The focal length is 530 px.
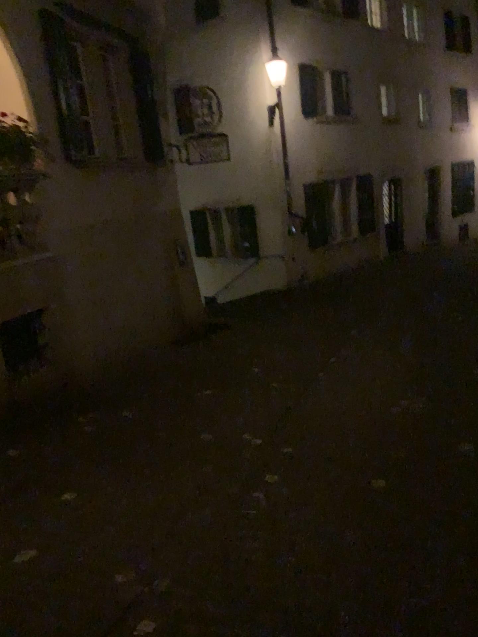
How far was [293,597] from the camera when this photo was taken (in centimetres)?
233

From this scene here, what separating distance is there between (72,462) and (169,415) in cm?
115

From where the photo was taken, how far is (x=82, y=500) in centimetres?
339

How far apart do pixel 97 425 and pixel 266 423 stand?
1503mm

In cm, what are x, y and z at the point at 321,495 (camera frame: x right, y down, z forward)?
(51, 112, 325)

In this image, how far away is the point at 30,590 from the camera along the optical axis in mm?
2518

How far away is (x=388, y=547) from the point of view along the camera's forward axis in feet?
8.61

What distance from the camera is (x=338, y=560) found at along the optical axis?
2562 mm

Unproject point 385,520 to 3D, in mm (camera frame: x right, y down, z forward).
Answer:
(804, 1133, 2883)

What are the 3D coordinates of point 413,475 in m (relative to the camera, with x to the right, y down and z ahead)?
(1.12, 1.05, 3.39)

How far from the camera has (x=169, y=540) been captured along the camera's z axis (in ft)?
9.50

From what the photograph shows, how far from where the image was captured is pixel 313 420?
15.1 feet

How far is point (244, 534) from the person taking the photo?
2881 mm

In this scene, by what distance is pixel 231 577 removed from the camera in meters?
2.51

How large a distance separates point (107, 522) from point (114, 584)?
0.60m
